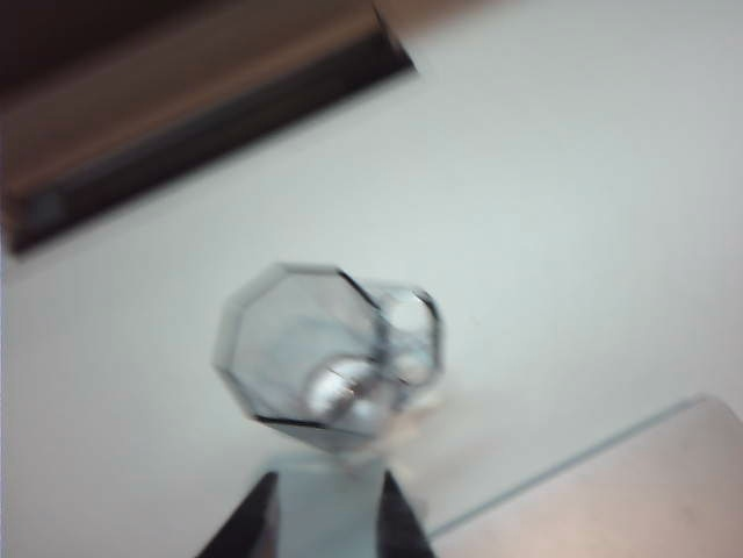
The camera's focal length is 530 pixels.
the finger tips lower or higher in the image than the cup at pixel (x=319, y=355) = Lower
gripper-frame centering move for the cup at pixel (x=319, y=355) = Left by 3cm, then down by 14cm
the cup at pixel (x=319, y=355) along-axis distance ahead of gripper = 22cm
